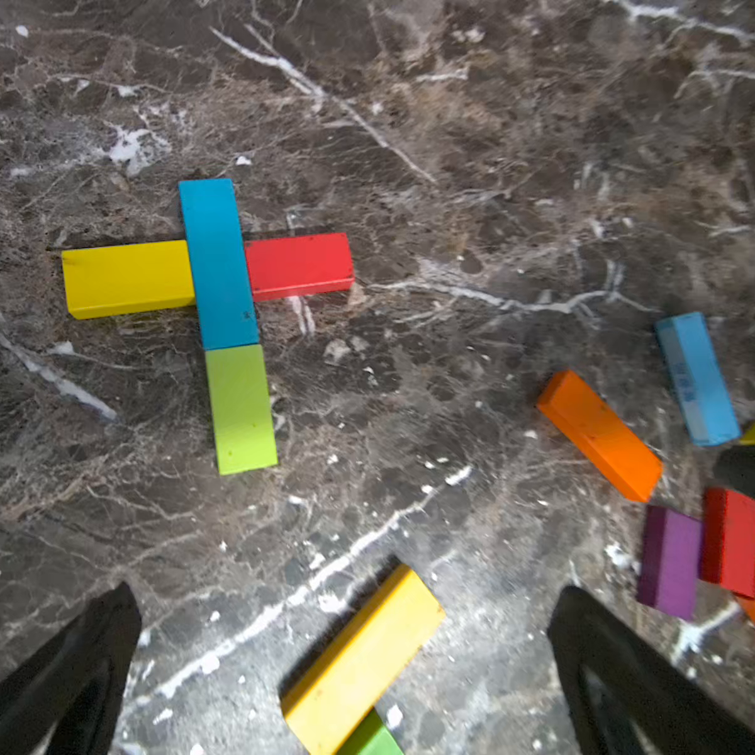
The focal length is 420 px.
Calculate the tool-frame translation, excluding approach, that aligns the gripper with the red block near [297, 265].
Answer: left 2.1 centimetres and up 2.7 centimetres
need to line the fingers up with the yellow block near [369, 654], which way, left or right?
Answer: right
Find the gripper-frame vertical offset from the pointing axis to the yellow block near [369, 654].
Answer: down 12.9 centimetres
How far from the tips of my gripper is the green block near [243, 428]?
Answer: approximately 13.3 centimetres
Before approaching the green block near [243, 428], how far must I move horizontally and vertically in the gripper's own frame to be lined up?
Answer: left 4.8 centimetres and down 3.7 centimetres
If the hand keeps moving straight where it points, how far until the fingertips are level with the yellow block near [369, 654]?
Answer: approximately 6.7 centimetres
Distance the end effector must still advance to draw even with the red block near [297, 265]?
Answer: approximately 17.6 centimetres
